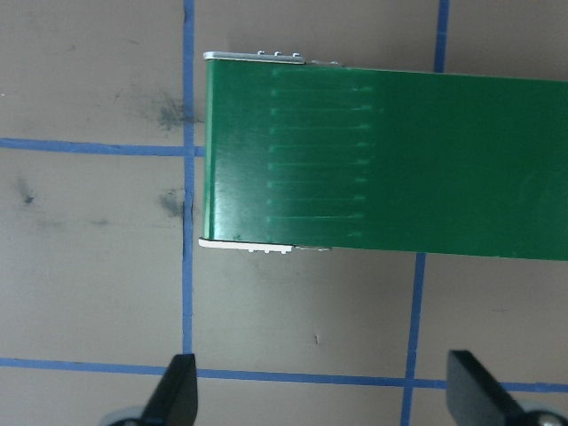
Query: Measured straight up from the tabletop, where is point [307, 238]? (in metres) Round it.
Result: 0.07m.
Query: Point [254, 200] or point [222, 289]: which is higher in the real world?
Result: Point [254, 200].
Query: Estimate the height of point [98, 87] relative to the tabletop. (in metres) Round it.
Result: 0.00m.
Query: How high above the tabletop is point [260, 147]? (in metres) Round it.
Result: 0.07m.
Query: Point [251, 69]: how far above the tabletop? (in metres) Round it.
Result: 0.07m.
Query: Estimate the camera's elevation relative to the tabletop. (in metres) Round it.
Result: 0.41m.
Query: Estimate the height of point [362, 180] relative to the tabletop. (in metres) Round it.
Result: 0.07m.
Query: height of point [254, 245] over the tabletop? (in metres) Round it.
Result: 0.07m.
